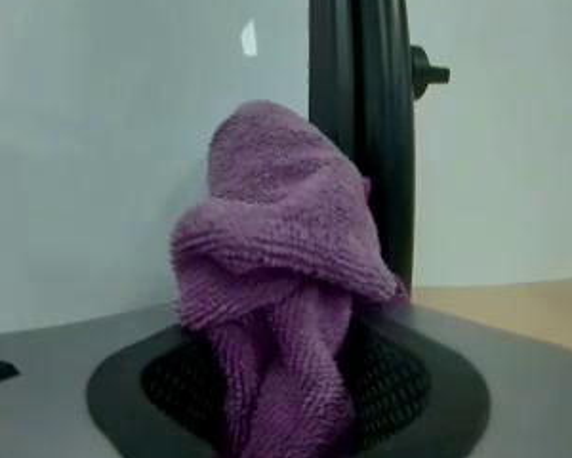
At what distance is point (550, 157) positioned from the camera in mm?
587

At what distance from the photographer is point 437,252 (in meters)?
0.68

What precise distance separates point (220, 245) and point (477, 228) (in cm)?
76.4

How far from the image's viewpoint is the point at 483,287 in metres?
0.67

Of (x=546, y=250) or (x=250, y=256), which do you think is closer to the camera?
(x=250, y=256)

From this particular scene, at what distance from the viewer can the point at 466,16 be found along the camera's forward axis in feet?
1.75

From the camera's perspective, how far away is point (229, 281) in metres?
0.07

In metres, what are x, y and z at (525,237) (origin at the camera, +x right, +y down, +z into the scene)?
(0.623, 0.057, 0.640)

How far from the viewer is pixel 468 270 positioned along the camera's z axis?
671 millimetres

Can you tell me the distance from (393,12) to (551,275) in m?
0.92

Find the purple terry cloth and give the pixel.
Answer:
(275,247)

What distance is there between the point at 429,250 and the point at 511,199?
25.8 centimetres

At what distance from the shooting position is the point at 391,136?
0.10 metres

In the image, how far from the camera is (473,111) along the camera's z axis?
1.963 ft

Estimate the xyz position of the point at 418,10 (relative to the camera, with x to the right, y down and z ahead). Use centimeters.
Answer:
(34.8, -54.1, 55.2)

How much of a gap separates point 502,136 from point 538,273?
390mm

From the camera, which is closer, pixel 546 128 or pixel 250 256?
pixel 250 256
